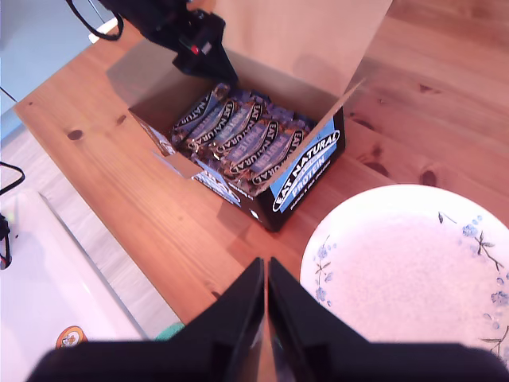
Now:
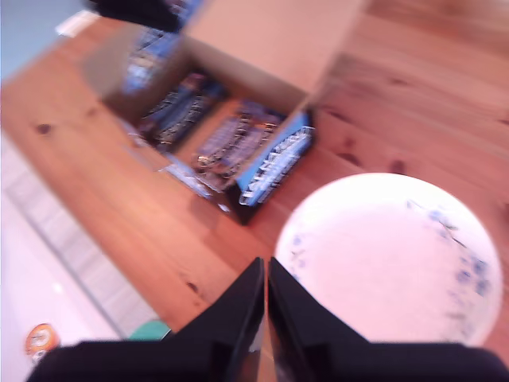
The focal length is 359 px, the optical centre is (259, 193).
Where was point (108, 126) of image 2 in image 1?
[137, 133]
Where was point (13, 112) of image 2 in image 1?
[47, 118]
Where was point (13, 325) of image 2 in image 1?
[44, 327]
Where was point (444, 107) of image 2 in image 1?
[479, 117]
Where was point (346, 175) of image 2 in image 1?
[374, 186]
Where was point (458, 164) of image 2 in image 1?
[493, 177]
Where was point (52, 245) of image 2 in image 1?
[82, 248]
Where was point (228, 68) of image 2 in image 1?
[256, 77]
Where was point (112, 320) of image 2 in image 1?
[138, 325]
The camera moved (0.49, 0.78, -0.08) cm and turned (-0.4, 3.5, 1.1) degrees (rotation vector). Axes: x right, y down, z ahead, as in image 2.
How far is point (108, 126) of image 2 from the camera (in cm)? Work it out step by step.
In image 1: (137, 133)
Lens distortion: small
Without the rotation = (137, 133) rotated by (0.4, -3.5, -1.1) degrees = (111, 132)
Disparity in y = 132 − 126 = 6 px, too small to triangulate
Estimated depth ≈ 55.4 cm
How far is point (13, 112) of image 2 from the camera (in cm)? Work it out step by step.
In image 1: (47, 118)
Lens distortion: small
Without the rotation = (47, 118) rotated by (0.4, -3.5, -1.1) degrees = (14, 117)
Disparity in y = 117 − 112 = 5 px, too small to triangulate
Estimated depth ≈ 62.5 cm
